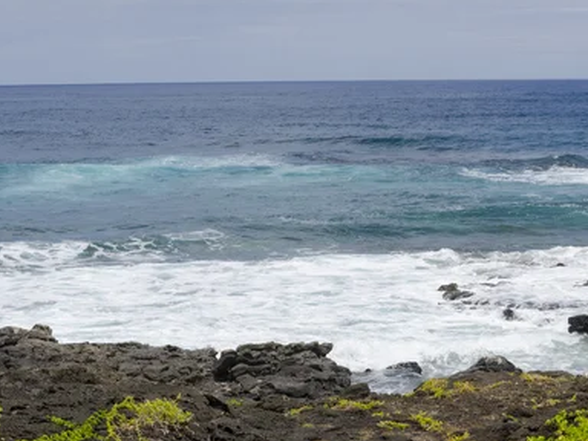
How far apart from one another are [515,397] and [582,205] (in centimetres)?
2463

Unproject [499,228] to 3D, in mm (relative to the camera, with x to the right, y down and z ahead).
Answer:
(6038, 247, 29788)

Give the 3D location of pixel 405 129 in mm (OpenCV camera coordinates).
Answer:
(8283, -6797, 75900)

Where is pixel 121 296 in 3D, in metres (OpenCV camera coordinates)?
(-3.41, 1.50, 20.26)

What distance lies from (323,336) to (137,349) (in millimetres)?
3637

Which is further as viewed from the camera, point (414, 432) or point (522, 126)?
point (522, 126)

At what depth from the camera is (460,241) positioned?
27.9m

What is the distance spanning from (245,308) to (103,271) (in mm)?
5385

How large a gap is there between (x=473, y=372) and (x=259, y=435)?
355cm

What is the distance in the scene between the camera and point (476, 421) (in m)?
9.81

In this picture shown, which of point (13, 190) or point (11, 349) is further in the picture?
point (13, 190)

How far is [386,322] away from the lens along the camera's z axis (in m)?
17.6

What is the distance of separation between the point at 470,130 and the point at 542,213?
138 feet

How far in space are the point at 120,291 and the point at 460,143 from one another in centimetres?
4504

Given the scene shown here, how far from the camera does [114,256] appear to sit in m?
25.7

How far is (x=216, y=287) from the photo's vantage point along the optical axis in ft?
69.3

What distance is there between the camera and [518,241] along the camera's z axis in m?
27.8

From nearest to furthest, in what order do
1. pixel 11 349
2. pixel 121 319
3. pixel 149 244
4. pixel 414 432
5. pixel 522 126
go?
pixel 414 432, pixel 11 349, pixel 121 319, pixel 149 244, pixel 522 126

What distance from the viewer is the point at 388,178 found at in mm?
43958

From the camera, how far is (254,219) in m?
31.6

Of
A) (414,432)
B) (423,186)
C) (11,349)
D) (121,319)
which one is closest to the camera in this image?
(414,432)

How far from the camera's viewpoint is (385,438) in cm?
906

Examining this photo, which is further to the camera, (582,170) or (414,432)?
(582,170)
